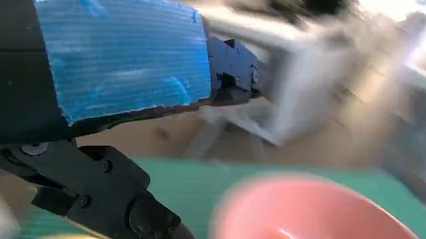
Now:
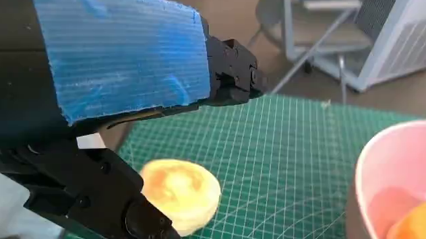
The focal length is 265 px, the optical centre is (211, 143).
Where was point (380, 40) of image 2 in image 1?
[284, 105]
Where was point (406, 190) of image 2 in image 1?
[284, 233]
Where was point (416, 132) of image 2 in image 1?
[279, 187]
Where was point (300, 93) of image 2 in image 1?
[225, 152]
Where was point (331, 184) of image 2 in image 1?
hidden
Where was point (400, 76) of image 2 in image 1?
[306, 132]
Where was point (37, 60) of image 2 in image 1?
on the gripper
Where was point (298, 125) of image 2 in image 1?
[203, 187]
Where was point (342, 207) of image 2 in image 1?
out of view
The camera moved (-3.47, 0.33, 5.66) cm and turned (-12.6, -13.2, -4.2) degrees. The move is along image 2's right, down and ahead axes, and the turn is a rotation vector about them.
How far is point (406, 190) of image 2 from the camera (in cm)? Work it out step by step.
Same point in image 1: (284, 233)
Lens distortion: small
Without the rotation = (284, 233) rotated by (12.6, 13.2, 4.2) degrees = (344, 184)
Shift in x = 344 - 406 = -62 px
Pixels from centre = 344 - 211 = 133 px
Depth = (focal length * move right - pixels from centre * move ahead) / shift = (265 * (-3.47) - 133 * 5.66) / (-62) = (-919.55 - 752.78) / (-62) = -1672.33 / (-62) = 27.0 cm
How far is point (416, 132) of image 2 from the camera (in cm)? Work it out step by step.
Same point in image 1: (279, 187)
Lens distortion: small
Without the rotation = (279, 187) rotated by (12.6, 13.2, 4.2) degrees = (346, 137)
Shift in x = 346 - 416 = -70 px
Pixels from centre = 346 - 211 = 135 px
Depth = (focal length * move right - pixels from centre * move ahead) / shift = (265 * (-3.47) - 135 * 5.66) / (-70) = (-919.55 - 764.1) / (-70) = -1683.65 / (-70) = 24.1 cm
